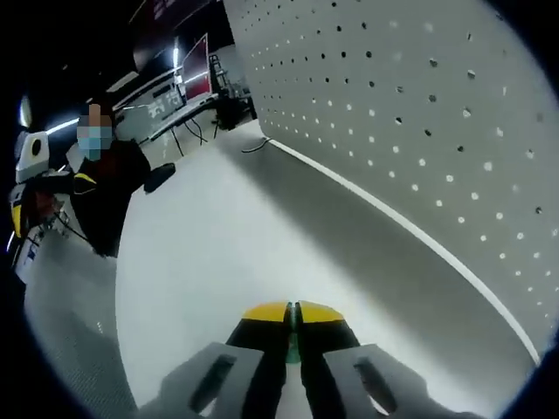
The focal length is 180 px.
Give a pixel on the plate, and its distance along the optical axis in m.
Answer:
(419, 113), 0.090 m

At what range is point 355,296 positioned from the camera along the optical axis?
0.133 m

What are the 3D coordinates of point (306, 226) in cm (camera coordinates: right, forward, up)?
(1.6, 19.3, -1.2)

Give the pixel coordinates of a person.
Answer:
(105,183)

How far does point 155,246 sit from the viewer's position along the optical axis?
219 millimetres

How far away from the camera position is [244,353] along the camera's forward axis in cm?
5.2

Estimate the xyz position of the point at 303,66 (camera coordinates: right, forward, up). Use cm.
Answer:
(1.4, 15.1, 15.8)

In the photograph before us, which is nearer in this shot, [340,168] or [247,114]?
[340,168]

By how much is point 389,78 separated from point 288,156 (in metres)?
0.221

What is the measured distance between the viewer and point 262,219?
0.212 metres

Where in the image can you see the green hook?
[295,348]

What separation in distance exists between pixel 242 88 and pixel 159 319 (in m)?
4.528

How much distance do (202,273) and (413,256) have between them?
0.214 m

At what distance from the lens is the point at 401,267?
0.139 metres

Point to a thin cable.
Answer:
[256, 149]

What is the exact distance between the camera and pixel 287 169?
27.2 centimetres

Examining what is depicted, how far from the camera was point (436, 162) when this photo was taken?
0.329 ft

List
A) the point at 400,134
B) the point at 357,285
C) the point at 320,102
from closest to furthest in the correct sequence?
the point at 400,134, the point at 357,285, the point at 320,102

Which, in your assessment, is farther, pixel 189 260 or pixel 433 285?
pixel 189 260

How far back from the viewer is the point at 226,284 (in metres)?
0.163

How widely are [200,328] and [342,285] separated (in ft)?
0.446
